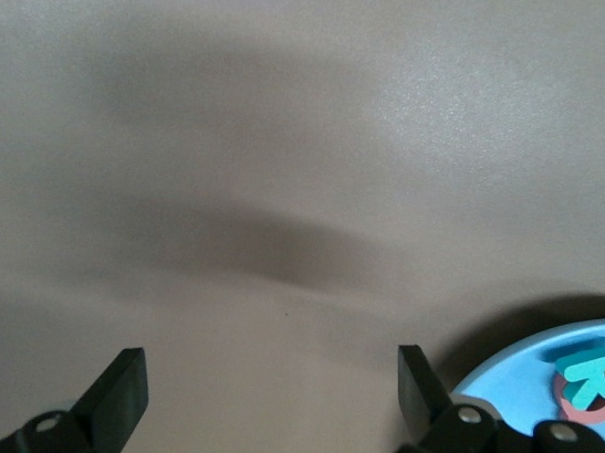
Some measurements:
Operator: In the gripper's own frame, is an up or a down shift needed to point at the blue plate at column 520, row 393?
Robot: down
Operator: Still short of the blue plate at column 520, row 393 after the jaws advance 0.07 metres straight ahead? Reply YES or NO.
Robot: NO
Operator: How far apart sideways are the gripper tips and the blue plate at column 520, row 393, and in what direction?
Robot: 126 millimetres to the right
